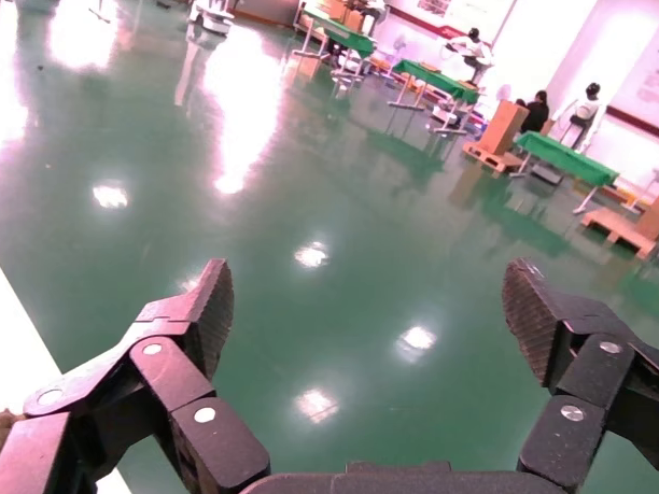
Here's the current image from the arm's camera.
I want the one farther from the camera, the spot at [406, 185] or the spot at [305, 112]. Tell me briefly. My answer is the spot at [305, 112].
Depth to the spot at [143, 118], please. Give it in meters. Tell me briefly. Roughly 3.18 metres.
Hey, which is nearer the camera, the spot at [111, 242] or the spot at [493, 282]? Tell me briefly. The spot at [111, 242] is closer.
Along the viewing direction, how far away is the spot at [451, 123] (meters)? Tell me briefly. Somewhere near 7.81 metres.
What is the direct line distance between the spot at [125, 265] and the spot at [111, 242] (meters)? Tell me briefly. Around 0.16 metres.
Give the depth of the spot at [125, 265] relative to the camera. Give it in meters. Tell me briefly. Roughly 1.88 metres from the viewpoint.
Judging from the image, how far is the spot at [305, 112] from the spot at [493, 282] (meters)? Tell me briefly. 2.78 metres or so.
